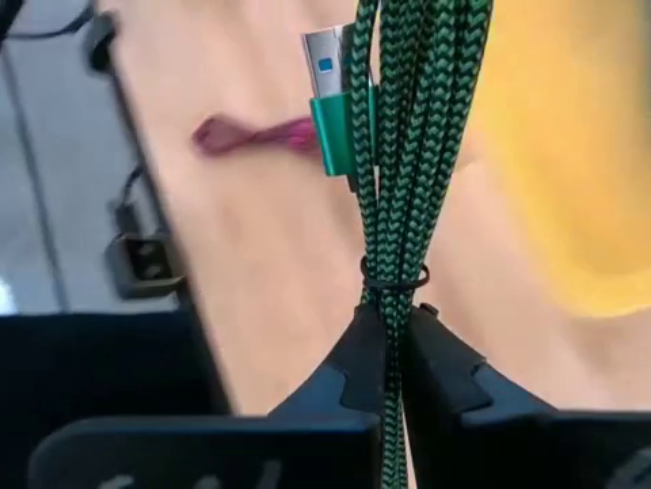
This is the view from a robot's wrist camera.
Report the depth value at the spot at pixel (583, 277).
20.3 cm
How far away from the viewer does the spot at pixel (294, 41) sit?
31.0 cm
depth check: the spot at pixel (522, 112) beyond the spot at pixel (362, 144)?
yep
Please report the distance between the lens and the spot at pixel (174, 270).
36.4 cm
farther from camera: the spot at pixel (491, 204) than the spot at pixel (30, 253)?
nope
Tell me the distance between the spot at pixel (583, 277) and the spot at pixel (174, 270).
29.4 cm
